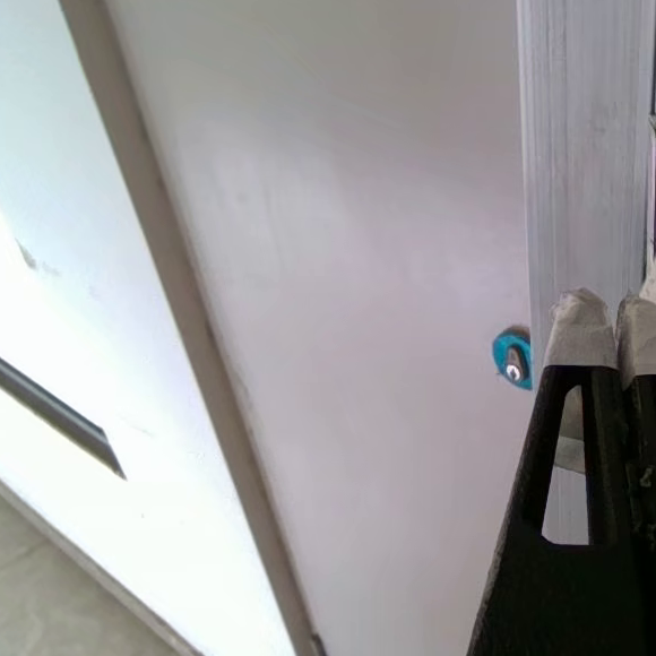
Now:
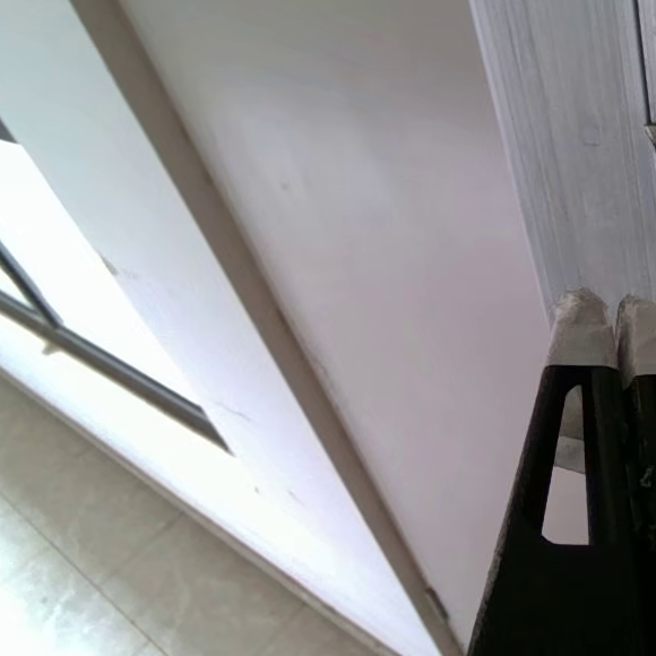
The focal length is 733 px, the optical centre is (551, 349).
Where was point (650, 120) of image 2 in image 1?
[654, 111]
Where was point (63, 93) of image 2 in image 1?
[23, 76]
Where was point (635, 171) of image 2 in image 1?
[633, 154]
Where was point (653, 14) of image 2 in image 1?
out of view
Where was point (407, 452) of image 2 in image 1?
[318, 484]
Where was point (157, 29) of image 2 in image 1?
[140, 30]
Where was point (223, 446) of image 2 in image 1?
[114, 466]
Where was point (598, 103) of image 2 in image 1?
[613, 93]
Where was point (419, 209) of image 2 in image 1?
[376, 234]
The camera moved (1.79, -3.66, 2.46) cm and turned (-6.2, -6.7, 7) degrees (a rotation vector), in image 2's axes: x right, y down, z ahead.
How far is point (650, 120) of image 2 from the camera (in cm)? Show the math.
Match in image 1: (654, 111)
Lens distortion: small
With the camera's turn undone = (654, 111) rotated by (6.2, 6.7, -7) degrees = (713, -4)
Parallax in y = -4 - 120 = -124 px
Pixels from centre = -4 - 349 = -353 px
Depth = (focal length * move down - pixels from centre * move ahead) / parallax = (733 * (-3.66) - (-353) * 2.46) / (-124) = (-2682.78 - (-868.38)) / (-124) = -1814.4 / (-124) = 14.6 cm
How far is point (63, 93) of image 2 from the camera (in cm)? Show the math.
Match in image 1: (23, 76)
Lens distortion: too large to triangulate
Depth by eye ≈ 81.8 cm
